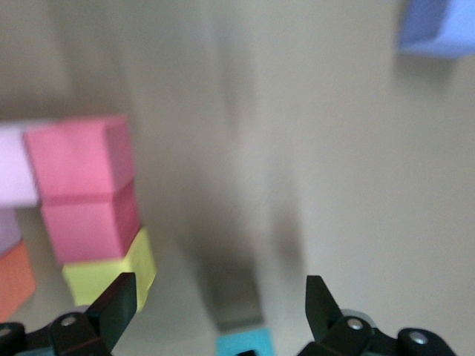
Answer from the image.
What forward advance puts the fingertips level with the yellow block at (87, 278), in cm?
9.7
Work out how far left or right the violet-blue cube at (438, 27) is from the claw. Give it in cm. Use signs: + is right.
+16.2
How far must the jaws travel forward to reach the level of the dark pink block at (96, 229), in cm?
8.6
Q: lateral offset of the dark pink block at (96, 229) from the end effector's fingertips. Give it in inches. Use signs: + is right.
-4.5
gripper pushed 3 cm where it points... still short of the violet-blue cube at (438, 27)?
Yes
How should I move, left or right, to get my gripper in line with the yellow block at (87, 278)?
left
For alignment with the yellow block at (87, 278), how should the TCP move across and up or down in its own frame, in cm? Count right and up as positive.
(-13.0, -3.6)
